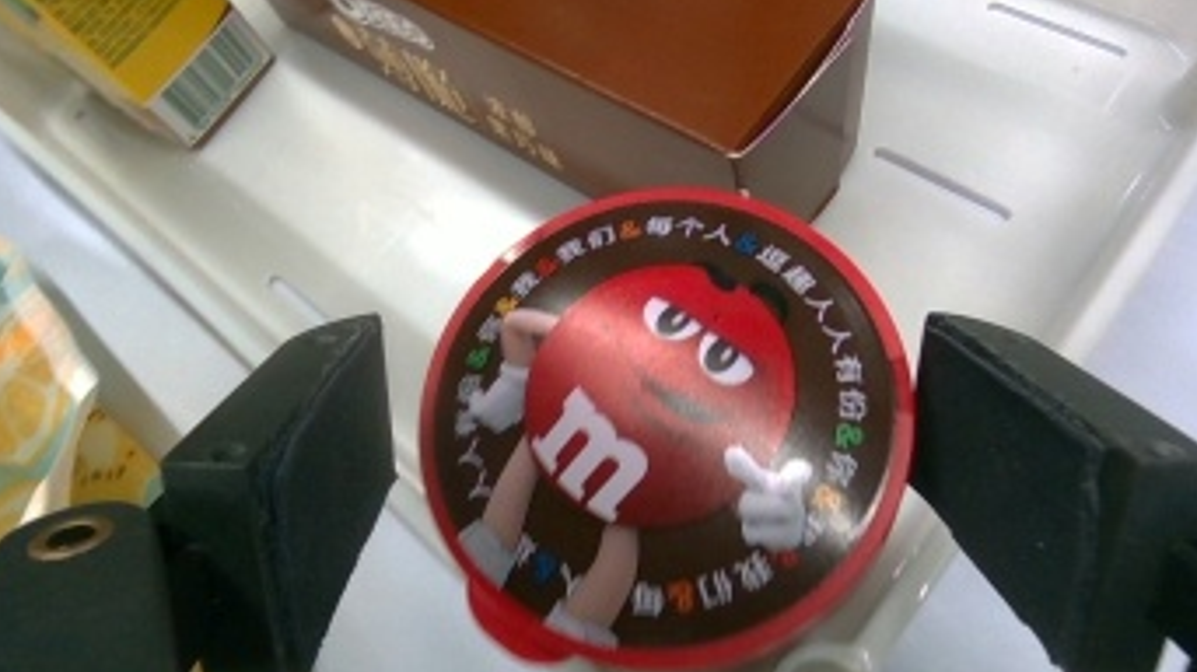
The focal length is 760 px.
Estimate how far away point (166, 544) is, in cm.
6.5
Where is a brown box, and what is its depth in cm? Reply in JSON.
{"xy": [568, 26], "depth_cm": 15.1}
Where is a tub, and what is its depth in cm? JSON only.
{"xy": [663, 428], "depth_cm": 8.4}
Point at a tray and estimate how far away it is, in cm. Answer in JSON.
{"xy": [1132, 113], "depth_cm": 17.9}
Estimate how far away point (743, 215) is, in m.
0.095
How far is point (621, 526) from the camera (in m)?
0.081
